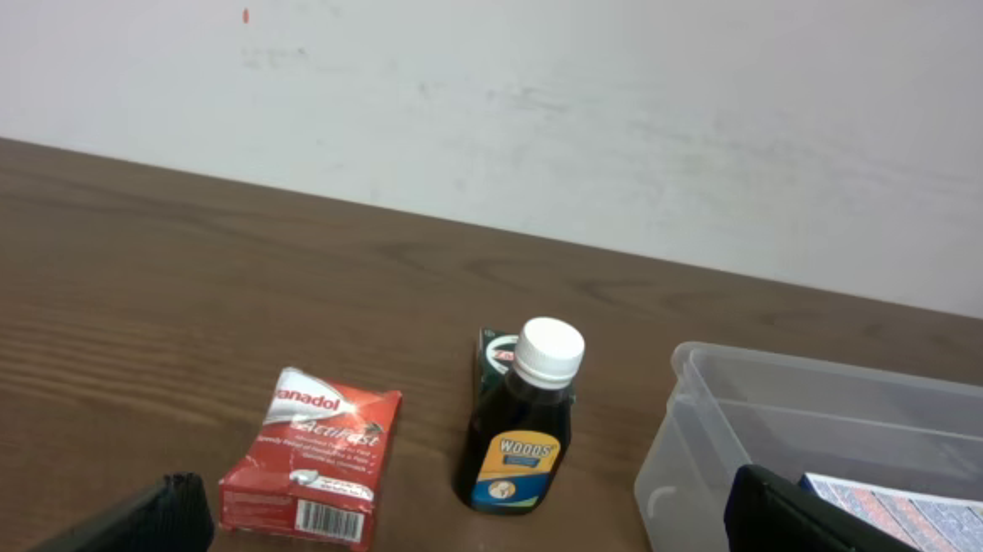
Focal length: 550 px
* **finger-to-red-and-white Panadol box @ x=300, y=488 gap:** 7 inches
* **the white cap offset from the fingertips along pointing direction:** 6 inches
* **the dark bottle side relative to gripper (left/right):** Right
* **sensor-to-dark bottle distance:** 10 inches
